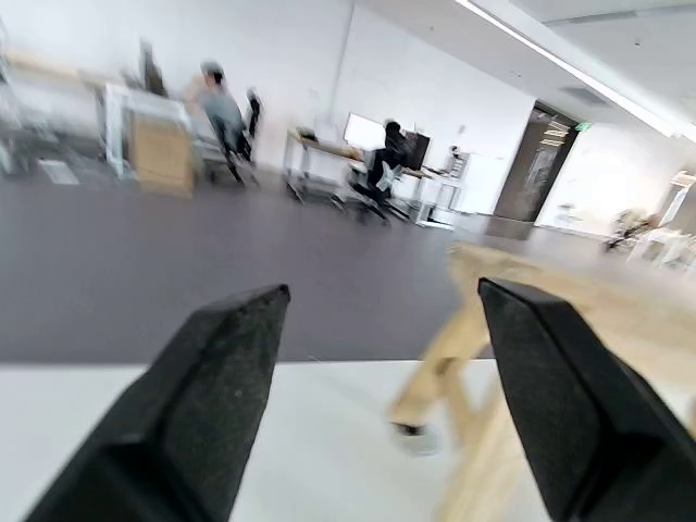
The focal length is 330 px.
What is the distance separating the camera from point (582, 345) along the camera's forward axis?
0.063 m

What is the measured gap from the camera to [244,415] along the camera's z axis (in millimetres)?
75

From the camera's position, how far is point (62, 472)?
0.044 m

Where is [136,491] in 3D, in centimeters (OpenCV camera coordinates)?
(-3.4, 3.2, 4.9)

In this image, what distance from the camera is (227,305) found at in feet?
0.248

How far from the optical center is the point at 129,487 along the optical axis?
0.048 m

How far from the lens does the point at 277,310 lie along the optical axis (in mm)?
95

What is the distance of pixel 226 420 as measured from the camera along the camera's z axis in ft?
0.221

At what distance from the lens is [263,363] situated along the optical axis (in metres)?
0.086

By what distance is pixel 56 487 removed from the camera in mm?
42
